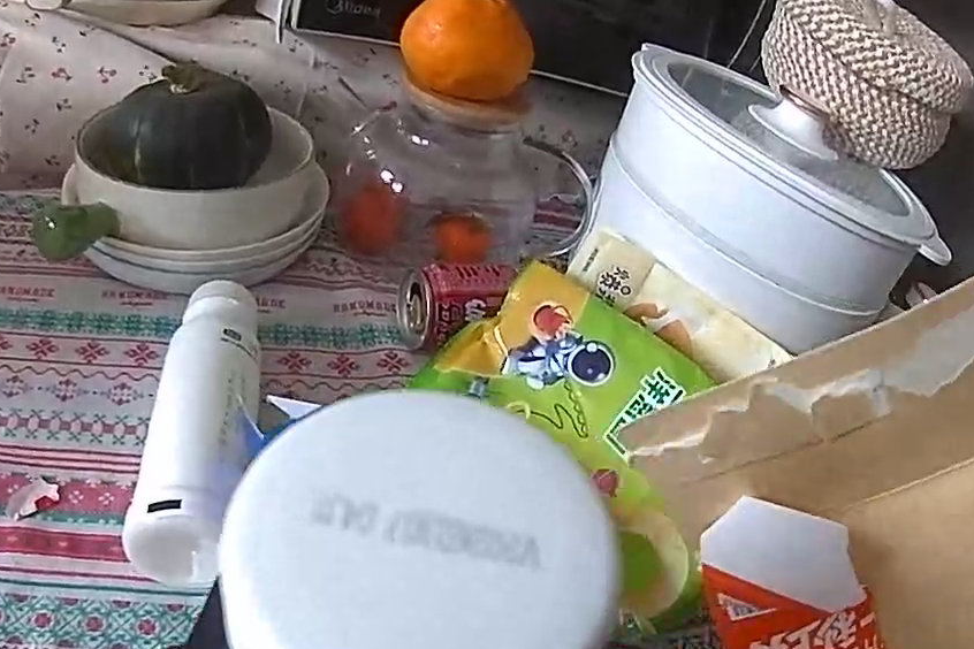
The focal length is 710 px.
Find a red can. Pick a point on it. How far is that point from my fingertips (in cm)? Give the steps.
Where the fingertips would meet: at (393, 596), depth ≈ 13.1 cm
Red can: at (440, 297), depth ≈ 38.6 cm
Forward = object depth - fingertip depth = 38.6 - 13.1 = 25.5 cm
Right of the fingertips ≈ 2.5 cm
Down from the fingertips ≈ -9.8 cm
Straight-line distance = √(forward² + right² + down²) = √(25.5² + 2.5² + (-9.8)²) = 27.4 cm
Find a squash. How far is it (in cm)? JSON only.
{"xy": [191, 130], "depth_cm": 36.9}
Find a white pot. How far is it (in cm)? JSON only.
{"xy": [747, 167], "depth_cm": 32.3}
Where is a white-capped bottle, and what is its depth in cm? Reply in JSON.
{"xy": [197, 448], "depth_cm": 27.3}
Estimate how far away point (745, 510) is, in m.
0.198
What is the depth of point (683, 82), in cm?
39.3
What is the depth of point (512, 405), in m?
0.355
